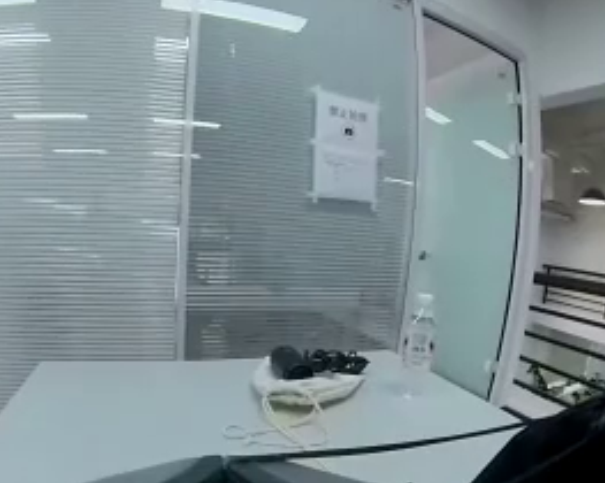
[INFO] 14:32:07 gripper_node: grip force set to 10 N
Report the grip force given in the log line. 10 N
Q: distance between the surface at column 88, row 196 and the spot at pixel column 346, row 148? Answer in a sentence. The vector from the surface at column 88, row 196 to the spot at pixel column 346, row 148 has a length of 1.08m.
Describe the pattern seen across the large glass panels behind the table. Thin horizontal stripes
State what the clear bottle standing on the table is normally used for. It is used to hold water or another drink.
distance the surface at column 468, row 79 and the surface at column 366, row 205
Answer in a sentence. The Euclidean distance from the surface at column 468, row 79 to the surface at column 366, row 205 measures 1.15m.
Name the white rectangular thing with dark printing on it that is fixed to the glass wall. A paper sign
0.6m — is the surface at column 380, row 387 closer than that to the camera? No.
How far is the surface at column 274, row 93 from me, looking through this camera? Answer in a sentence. In camera coordinates, the surface at column 274, row 93 has a depth of 1.40m.
